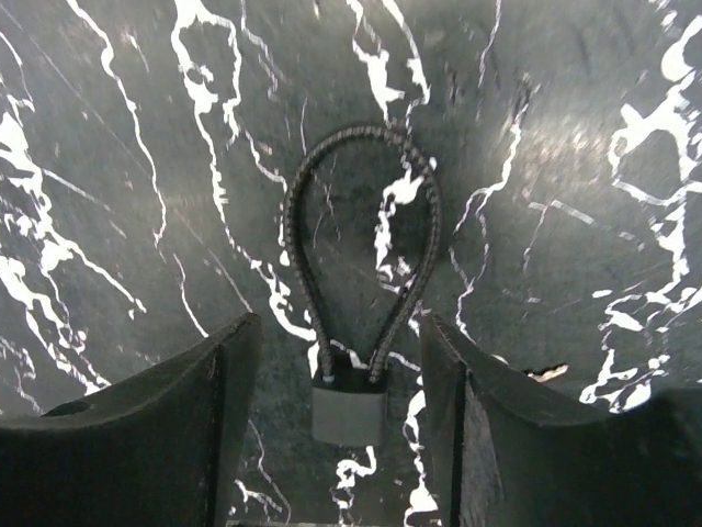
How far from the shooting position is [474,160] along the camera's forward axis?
0.548 ft

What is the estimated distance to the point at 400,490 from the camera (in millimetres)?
254

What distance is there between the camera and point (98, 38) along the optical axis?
6.72 inches

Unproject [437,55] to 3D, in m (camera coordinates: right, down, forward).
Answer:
(0.028, -0.067, 0.154)

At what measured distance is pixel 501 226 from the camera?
176mm

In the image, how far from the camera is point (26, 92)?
0.607 ft

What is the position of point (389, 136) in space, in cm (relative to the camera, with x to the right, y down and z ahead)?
(1.4, -4.4, 16.7)

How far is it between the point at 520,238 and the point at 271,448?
0.171 meters

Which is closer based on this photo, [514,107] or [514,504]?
[514,504]

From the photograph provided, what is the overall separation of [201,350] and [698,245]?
6.73 inches

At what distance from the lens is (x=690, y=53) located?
0.141 m

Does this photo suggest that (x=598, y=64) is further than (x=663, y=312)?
No

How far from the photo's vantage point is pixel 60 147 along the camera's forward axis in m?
0.193

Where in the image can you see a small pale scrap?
(546, 373)

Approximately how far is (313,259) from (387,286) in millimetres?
33

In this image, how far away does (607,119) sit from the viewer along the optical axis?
0.503ft

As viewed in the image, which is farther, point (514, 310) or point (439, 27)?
point (514, 310)

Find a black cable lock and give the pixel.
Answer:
(363, 264)

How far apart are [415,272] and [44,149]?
0.520 ft
